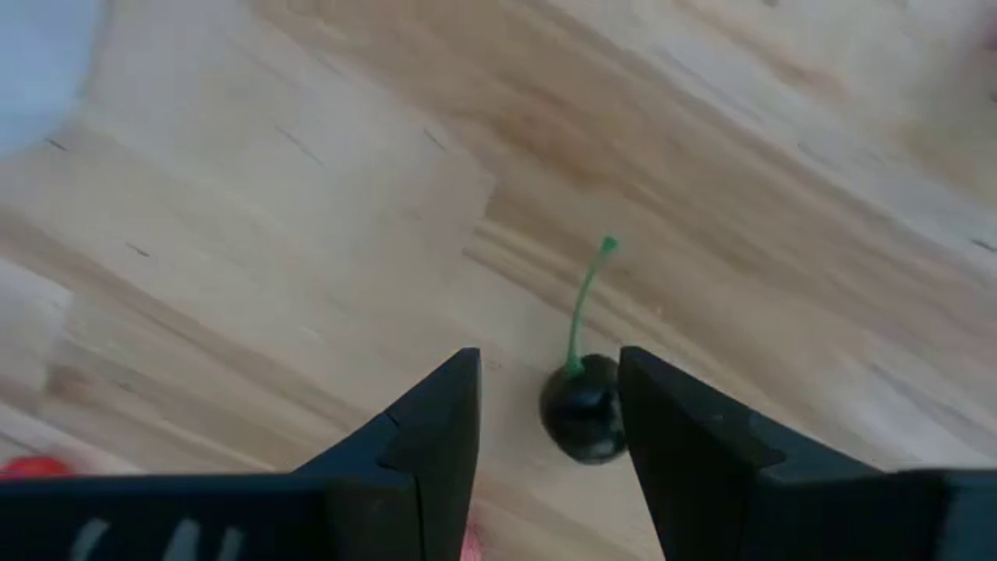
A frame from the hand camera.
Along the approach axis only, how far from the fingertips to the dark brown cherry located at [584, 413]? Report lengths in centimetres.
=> 1.0 cm
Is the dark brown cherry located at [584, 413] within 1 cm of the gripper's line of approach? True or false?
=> False
